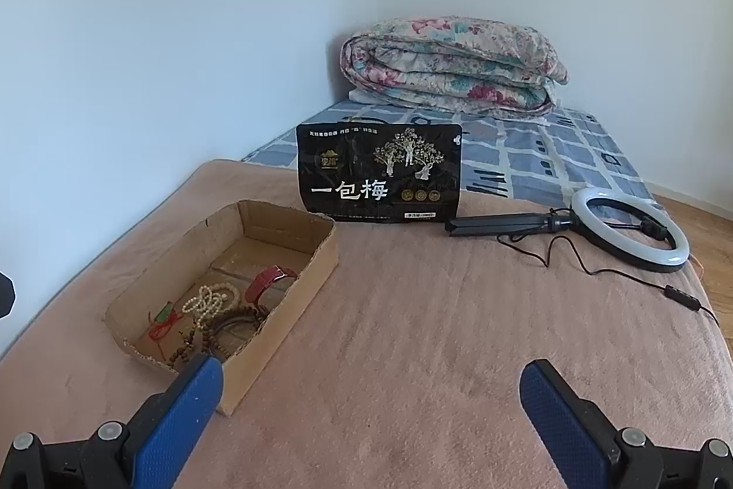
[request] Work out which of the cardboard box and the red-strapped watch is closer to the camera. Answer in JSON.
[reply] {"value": "red-strapped watch"}
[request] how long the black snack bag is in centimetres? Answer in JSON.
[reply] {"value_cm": 23.5}
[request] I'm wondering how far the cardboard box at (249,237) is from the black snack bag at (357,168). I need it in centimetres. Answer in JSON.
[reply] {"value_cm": 18.6}
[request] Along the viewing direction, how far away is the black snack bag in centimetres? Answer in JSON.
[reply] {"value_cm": 50.9}
